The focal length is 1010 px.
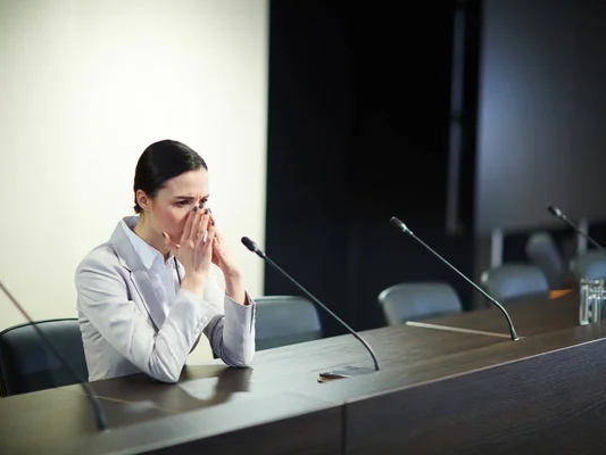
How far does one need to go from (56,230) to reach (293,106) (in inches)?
77.6

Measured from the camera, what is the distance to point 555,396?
2.59 meters

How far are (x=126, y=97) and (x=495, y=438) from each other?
2.33 m

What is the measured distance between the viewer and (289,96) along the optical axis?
18.0ft

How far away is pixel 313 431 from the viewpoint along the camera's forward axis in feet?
6.28

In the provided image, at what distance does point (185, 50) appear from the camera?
4.33m

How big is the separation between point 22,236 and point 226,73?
125cm

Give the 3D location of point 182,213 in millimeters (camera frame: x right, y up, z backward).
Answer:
(-296, 35, -2494)

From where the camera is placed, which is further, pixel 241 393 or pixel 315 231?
pixel 315 231

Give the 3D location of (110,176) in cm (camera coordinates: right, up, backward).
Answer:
(-78, 20, -409)

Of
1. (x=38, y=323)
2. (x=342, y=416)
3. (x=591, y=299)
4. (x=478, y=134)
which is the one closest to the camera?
(x=342, y=416)

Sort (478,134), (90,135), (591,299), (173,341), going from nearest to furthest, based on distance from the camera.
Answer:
(173,341) → (591,299) → (90,135) → (478,134)

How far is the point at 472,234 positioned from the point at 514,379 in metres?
3.13

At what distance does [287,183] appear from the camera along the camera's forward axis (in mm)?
5566

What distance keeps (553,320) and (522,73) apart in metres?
2.36

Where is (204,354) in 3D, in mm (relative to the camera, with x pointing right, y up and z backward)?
(-441, -565, -4520)

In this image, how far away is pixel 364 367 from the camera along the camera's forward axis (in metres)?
2.58

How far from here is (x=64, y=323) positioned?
9.34 feet

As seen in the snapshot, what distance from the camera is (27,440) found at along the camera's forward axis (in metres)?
1.79

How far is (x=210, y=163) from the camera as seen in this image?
14.8 ft

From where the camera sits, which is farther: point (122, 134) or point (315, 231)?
point (315, 231)

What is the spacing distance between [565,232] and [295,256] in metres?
2.16
